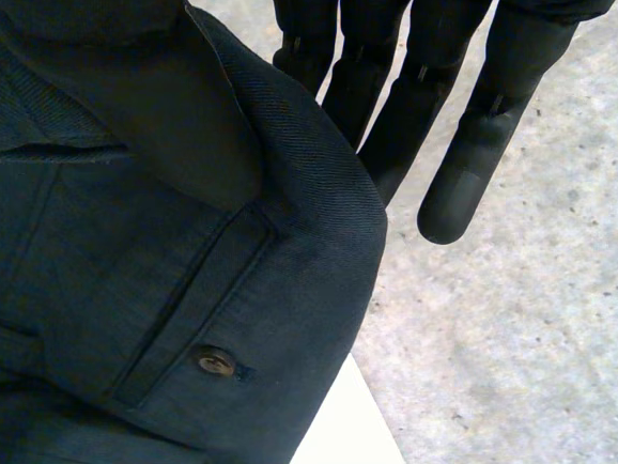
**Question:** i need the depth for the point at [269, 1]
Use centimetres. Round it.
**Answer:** Along the camera's viewing axis, the point at [269, 1] is 78 cm out.

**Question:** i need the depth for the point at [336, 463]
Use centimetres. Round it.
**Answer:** Along the camera's viewing axis, the point at [336, 463] is 47 cm out.

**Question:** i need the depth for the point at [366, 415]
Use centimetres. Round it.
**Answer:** Along the camera's viewing axis, the point at [366, 415] is 62 cm out.

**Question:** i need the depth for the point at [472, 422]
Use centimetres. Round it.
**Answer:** Along the camera's viewing axis, the point at [472, 422] is 62 cm out.

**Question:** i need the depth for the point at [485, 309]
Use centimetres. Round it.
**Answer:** Along the camera's viewing axis, the point at [485, 309] is 62 cm out.

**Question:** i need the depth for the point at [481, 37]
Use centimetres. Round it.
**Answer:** Along the camera's viewing axis, the point at [481, 37] is 63 cm out.

